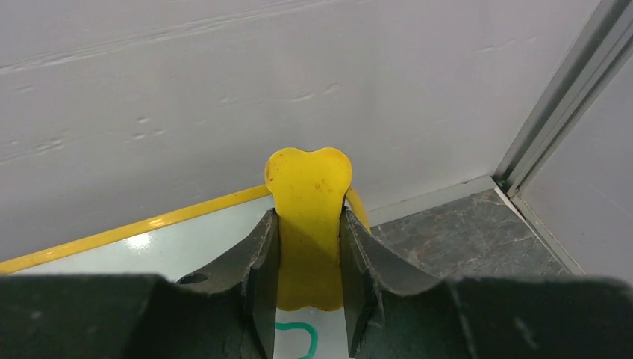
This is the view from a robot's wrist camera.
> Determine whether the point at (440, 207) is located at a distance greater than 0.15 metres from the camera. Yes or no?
Yes
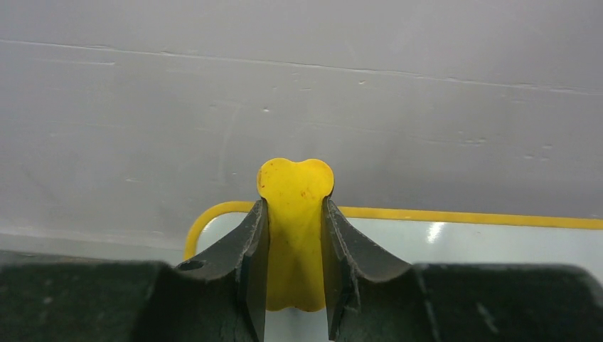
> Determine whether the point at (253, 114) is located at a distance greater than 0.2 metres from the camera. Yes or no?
Yes
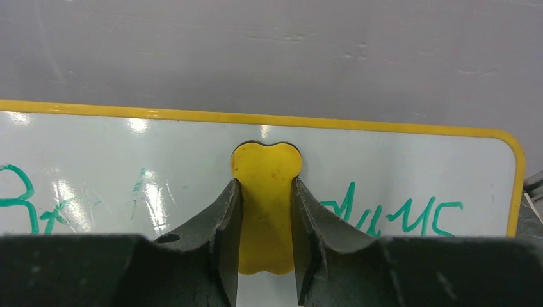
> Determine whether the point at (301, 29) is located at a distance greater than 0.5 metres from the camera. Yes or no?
No
